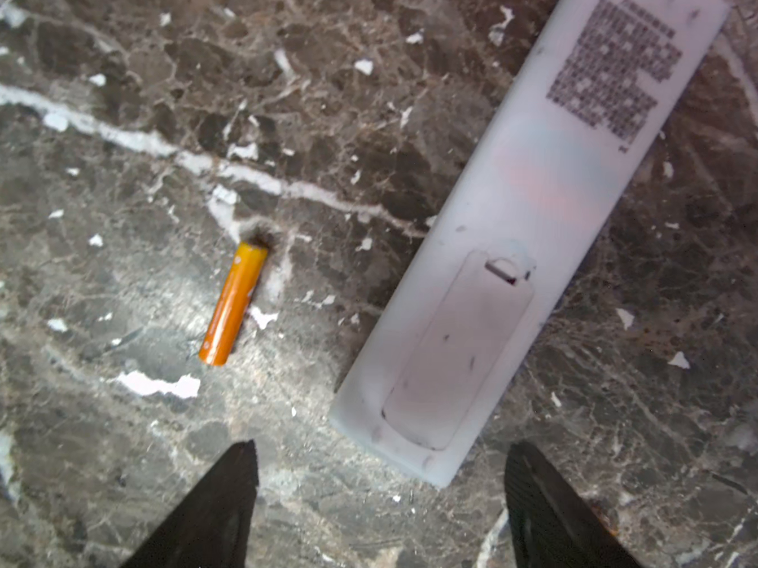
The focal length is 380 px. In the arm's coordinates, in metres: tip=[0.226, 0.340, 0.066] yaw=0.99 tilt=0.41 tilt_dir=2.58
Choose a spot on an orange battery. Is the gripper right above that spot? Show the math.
Orange battery: at (249, 258)
Spot straight below the gripper: (374, 405)
Offset right in the picture ≈ -0.044 m
Offset up in the picture ≈ 0.044 m
Picture right, in the arm's axes = (cos(yaw), sin(yaw)) = (cos(0.99), sin(0.99)) = (0.549, 0.836)
Picture up, in the arm's axes = (-sin(yaw), cos(yaw)) = (-0.836, 0.549)
Move = offset right × picture right + offset up × picture up = -0.044 × (0.549, 0.836) + 0.044 × (-0.836, 0.549) = (-0.061, -0.013) m
New position = tip + move = (0.226, 0.340) + (-0.061, -0.013) = (0.165, 0.327) m
Distance to move = √((-0.061)² + (-0.013)²) = 0.062 m
Lined up (within 0.02 m)? 0.062 ≥ 0.02, so no
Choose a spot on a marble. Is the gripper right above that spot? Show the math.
Marble: at (106, 52)
Spot straight below the gripper: (374, 405)
Offset right in the picture ≈ -0.094 m
Offset up in the picture ≈ 0.113 m
Picture right, in the arm's axes = (cos(yaw), sin(yaw)) = (cos(0.99), sin(0.99)) = (0.549, 0.836)
Picture up, in the arm's axes = (-sin(yaw), cos(yaw)) = (-0.836, 0.549)
Move = offset right × picture right + offset up × picture up = -0.094 × (0.549, 0.836) + 0.113 × (-0.836, 0.549) = (-0.146, -0.017) m
New position = tip + move = (0.226, 0.340) + (-0.146, -0.017) = (0.080, 0.323) m
Distance to move = √((-0.146)² + (-0.017)²) = 0.147 m
Lined up (within 0.02 m)? 0.147 ≥ 0.02, so no
